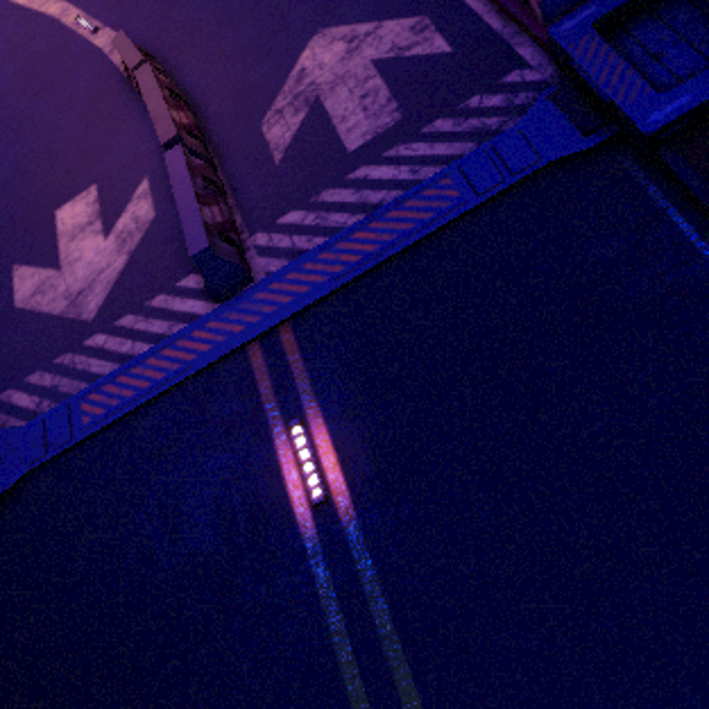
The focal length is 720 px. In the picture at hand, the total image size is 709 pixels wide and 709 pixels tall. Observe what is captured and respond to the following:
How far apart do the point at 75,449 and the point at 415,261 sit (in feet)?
17.4

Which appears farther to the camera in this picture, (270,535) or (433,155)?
(433,155)

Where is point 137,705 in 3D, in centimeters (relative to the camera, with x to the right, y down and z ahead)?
(-236, 381, 734)

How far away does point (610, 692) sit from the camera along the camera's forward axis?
5.57m

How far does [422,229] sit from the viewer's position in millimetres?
9345

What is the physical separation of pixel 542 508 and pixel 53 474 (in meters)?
6.80

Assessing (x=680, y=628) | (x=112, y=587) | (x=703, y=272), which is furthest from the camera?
(x=112, y=587)

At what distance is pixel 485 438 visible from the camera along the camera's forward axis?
739 cm

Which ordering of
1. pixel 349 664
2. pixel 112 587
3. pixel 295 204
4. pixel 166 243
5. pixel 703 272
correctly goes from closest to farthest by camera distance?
1. pixel 349 664
2. pixel 703 272
3. pixel 112 587
4. pixel 295 204
5. pixel 166 243

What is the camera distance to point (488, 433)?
24.3 feet

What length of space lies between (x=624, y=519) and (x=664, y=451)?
0.74 meters

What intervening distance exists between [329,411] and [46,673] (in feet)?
15.0

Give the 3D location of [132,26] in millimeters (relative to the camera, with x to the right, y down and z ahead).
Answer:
(-4636, -6671, 16469)

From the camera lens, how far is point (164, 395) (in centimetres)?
985

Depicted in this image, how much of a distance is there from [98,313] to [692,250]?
839 centimetres

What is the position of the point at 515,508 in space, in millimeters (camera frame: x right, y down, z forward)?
(1551, 1512, 6823)

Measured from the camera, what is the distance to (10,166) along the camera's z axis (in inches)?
614

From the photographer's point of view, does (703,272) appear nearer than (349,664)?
No

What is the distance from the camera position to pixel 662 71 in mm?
8886

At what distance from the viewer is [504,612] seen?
20.7 ft

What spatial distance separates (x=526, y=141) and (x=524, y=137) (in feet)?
0.30

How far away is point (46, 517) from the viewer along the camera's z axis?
9.54 meters

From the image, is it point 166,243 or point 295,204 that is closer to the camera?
point 295,204
